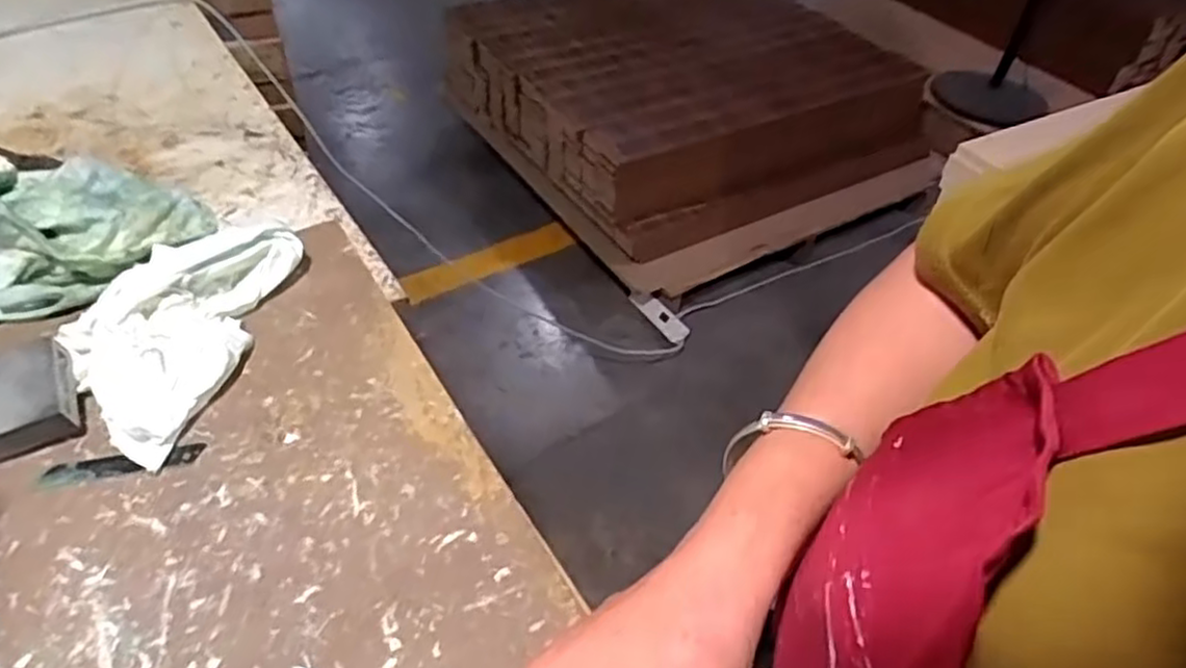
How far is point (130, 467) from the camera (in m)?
0.495
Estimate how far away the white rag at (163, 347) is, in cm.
56.4
